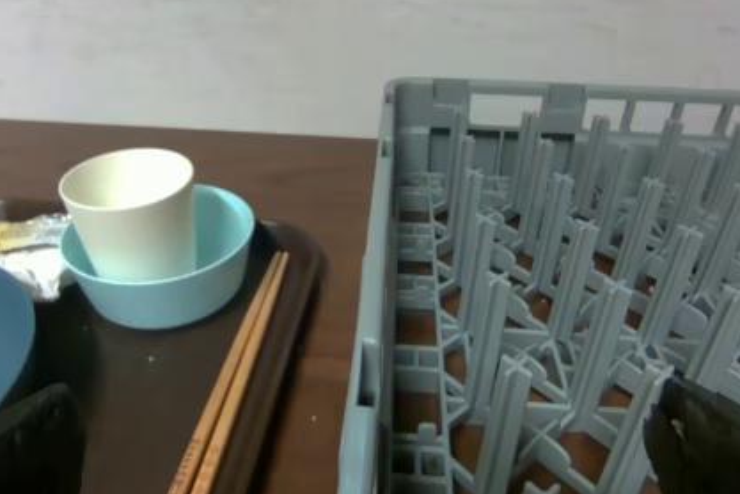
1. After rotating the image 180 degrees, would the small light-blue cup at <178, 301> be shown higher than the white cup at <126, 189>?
Yes
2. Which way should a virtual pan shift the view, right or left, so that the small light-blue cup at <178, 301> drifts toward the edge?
Right
